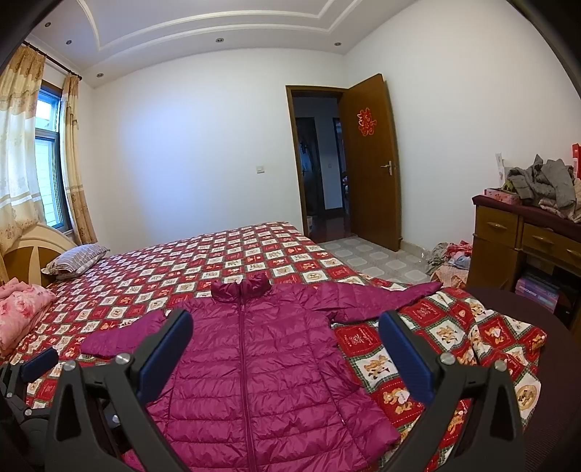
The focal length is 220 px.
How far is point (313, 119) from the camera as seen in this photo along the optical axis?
392.1 centimetres

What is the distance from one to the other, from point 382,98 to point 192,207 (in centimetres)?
239.6

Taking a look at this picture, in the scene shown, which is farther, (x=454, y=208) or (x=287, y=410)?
(x=454, y=208)

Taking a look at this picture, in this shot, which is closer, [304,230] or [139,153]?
[139,153]

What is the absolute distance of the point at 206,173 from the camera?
2.250 metres

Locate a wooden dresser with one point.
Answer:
(523, 236)

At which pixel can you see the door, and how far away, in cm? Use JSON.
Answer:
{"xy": [370, 160], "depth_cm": 232.6}

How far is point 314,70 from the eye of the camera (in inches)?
86.32

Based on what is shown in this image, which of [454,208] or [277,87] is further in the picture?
[277,87]

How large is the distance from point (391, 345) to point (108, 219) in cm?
287.8

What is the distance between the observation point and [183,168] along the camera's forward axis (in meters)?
2.158

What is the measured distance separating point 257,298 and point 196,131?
2.219 metres

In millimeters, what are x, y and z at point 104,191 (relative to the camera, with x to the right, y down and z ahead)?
(-2091, -654, 1896)

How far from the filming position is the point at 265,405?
0.996 feet

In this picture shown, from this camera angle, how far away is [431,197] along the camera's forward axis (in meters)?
1.703

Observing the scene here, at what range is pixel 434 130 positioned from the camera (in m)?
1.408

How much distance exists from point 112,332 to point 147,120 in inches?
94.53

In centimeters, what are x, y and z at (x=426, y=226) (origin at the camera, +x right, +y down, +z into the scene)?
(140.1, -20.8, 186.2)

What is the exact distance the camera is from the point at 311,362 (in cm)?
38.4
